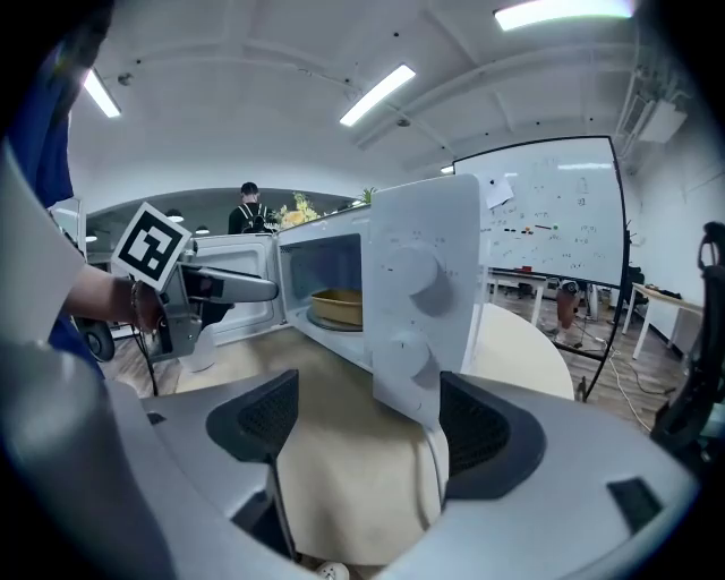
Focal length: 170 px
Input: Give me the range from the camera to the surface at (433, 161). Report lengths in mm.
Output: About 3454 millimetres from the camera.
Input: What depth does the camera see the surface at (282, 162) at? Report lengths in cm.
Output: About 237.2 centimetres from the camera.
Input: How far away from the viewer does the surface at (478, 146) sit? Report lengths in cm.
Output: Around 266.2 centimetres.
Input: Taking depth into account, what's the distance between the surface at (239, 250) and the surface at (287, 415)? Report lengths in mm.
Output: About 393 millimetres, straight-line.
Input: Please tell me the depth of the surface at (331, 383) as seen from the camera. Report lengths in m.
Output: Looks like 0.249 metres.
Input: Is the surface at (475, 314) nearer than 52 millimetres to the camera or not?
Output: No.
